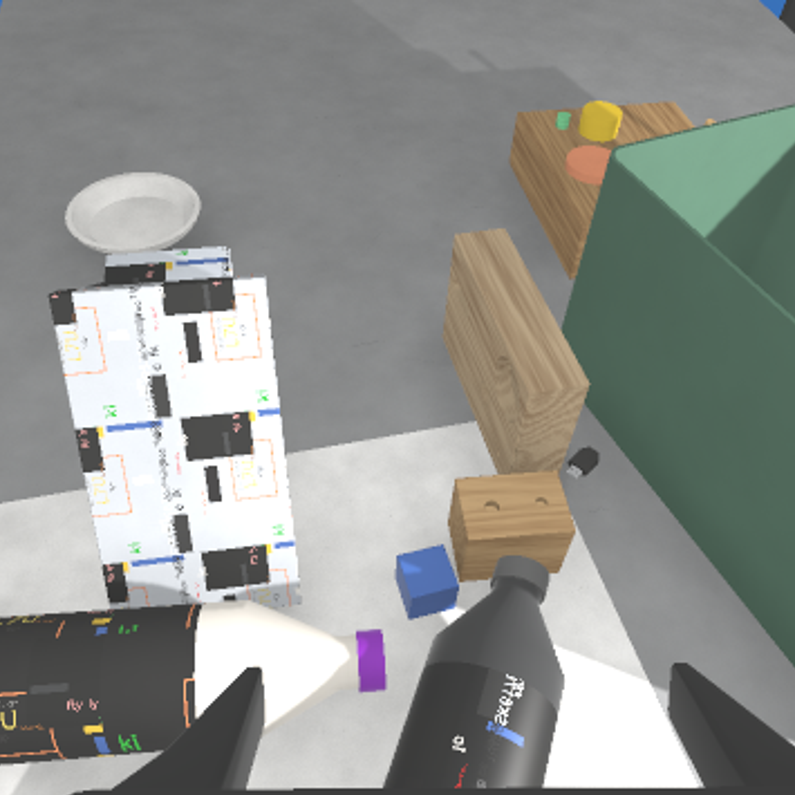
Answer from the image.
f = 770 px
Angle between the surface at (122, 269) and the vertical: 90°
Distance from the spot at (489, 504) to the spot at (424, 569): 2.1 inches
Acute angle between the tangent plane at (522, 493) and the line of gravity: 89°
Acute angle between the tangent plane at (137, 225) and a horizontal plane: 0°
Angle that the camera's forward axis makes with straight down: 42°
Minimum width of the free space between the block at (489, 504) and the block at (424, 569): 0.3 inches
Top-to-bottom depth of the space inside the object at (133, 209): 0.5 inches
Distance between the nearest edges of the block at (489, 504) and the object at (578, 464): 1.5 inches
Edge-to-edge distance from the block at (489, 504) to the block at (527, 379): 0.8 inches
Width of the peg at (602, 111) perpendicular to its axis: 1.3 inches
